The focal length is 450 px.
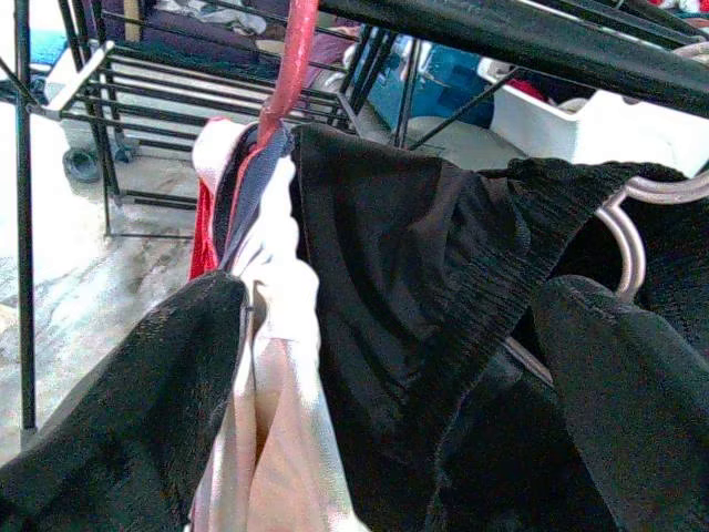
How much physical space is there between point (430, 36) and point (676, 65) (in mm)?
112

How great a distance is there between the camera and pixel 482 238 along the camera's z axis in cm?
16.7

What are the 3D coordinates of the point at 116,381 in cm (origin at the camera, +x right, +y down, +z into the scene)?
(-3.3, 1.7, 6.1)

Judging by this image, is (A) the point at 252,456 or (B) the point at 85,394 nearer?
(B) the point at 85,394

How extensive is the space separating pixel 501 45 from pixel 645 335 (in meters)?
0.13

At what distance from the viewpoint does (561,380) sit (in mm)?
93

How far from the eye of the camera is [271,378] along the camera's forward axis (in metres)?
0.10

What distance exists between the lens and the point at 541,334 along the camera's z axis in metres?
0.10

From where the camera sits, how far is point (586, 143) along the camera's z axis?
828mm

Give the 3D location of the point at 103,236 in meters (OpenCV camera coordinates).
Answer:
(-0.588, -0.059, 1.039)

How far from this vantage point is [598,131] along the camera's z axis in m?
0.82

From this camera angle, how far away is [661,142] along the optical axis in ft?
2.77

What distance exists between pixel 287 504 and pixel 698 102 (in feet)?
0.74

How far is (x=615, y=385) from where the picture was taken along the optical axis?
0.245ft

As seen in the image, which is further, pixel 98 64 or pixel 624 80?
pixel 98 64

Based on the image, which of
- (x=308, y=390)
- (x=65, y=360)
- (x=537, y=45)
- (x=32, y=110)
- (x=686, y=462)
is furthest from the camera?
(x=65, y=360)

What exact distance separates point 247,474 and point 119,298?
0.95m

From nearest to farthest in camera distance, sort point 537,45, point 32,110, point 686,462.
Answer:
point 686,462 < point 537,45 < point 32,110

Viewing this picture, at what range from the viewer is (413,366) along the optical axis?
0.540 ft

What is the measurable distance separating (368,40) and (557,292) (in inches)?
36.04

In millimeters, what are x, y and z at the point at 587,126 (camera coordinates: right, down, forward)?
(426, -247, 814)

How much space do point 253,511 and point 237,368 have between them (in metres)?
0.03

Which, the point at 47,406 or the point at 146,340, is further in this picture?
the point at 47,406
